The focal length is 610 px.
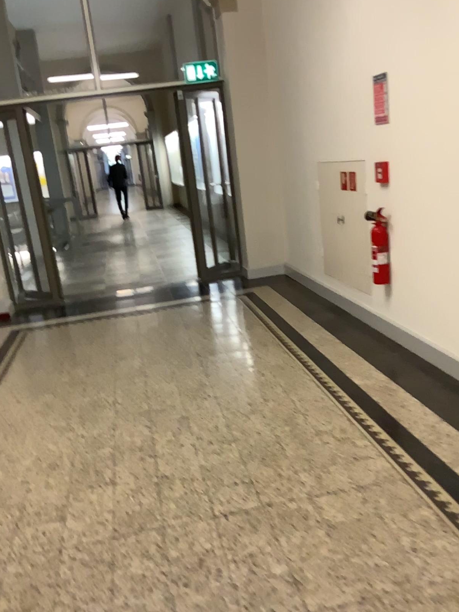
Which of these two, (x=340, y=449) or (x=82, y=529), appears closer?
(x=82, y=529)

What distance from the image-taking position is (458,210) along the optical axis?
322 cm

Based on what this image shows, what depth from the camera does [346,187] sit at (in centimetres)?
471

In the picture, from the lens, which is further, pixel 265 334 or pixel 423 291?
pixel 265 334

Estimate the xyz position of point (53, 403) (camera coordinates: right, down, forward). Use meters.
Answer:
(-1.12, 0.62, 3.84)

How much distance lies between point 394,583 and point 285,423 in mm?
1282

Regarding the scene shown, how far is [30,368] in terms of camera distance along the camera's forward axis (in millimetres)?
4593

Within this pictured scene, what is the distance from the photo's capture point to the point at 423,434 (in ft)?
9.40

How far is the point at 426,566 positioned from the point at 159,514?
3.43 ft

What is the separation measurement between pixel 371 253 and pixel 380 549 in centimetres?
267

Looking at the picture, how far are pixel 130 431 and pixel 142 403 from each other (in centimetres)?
40

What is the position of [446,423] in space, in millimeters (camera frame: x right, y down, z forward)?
(1050, 567, 2955)

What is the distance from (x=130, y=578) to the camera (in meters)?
2.10

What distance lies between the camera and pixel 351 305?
4998 millimetres

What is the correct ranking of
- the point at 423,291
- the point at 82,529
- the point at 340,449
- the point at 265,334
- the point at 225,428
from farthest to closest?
the point at 265,334, the point at 423,291, the point at 225,428, the point at 340,449, the point at 82,529

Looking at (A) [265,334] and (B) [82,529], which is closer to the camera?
(B) [82,529]

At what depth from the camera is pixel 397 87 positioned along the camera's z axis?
364 cm

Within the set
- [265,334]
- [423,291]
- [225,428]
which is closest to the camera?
[225,428]

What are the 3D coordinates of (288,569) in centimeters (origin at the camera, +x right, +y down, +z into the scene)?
(20, 90, 206)

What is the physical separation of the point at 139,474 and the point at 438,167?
2.25 m

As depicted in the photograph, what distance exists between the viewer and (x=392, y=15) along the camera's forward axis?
3.58 meters

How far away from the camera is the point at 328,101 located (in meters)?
4.77

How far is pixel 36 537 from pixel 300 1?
4539mm
